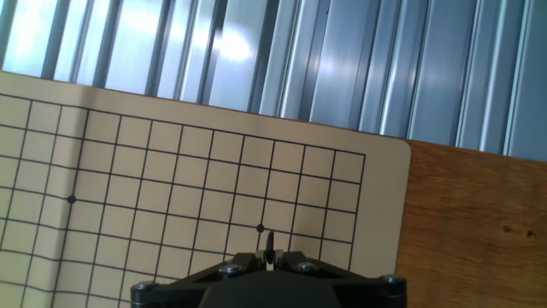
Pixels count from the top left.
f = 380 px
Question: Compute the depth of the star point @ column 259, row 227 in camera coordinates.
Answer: roughly 29cm

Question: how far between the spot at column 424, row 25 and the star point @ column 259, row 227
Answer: roughly 21cm

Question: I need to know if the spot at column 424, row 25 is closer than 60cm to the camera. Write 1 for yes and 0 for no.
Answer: 1

